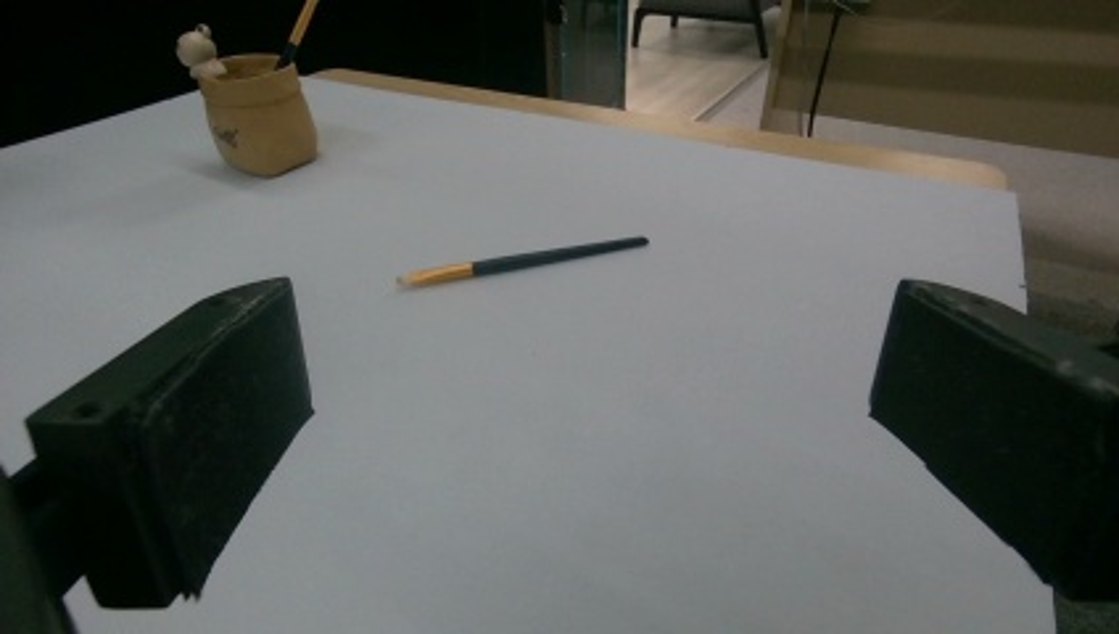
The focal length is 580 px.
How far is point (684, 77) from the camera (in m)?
2.961
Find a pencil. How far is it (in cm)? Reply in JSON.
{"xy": [500, 265], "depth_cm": 33.4}
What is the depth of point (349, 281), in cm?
33.7
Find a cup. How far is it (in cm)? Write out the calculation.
Position in the image: (257, 112)
Opposite edges: (213, 129), (305, 98)
Apparent span = √((305 - 213)² + (129 - 98)²) = 97 px
Physical span ≈ 7.4 cm
Depth = focal length · physical span / apparent span = 580 · 7.4 / 97 = 44.2 cm
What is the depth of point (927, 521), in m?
0.198
